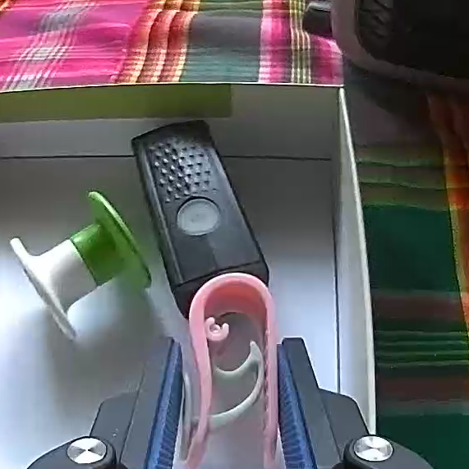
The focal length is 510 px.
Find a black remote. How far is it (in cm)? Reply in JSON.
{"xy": [205, 236], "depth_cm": 14.3}
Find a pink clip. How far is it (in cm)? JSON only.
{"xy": [232, 292], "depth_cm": 12.5}
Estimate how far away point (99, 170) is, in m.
0.189
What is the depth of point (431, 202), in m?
0.173
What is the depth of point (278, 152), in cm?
18.4
